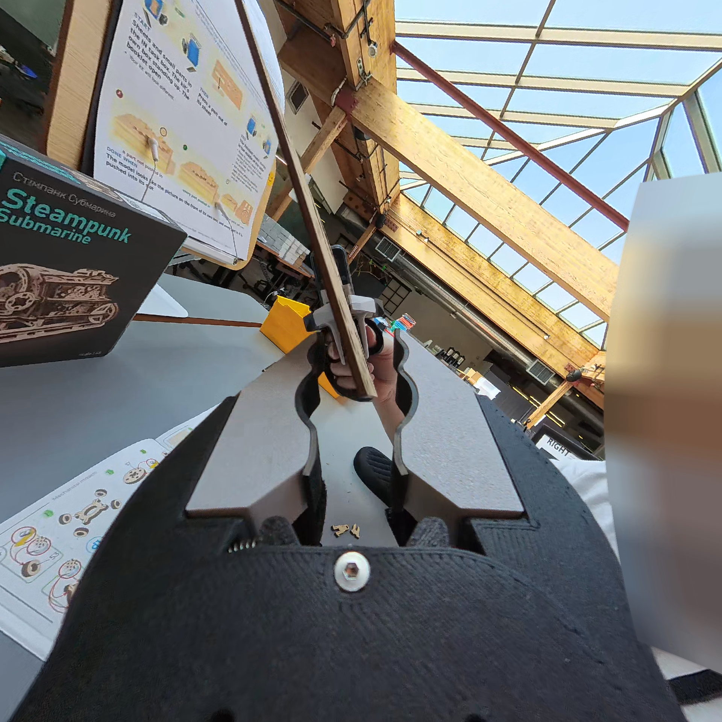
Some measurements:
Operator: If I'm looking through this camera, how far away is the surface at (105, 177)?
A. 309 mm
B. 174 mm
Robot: A.
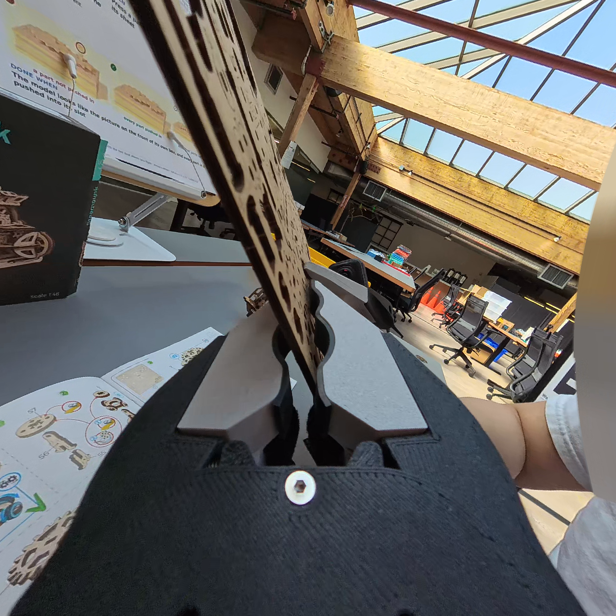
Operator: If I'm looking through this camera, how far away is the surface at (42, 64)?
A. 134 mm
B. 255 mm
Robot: B.
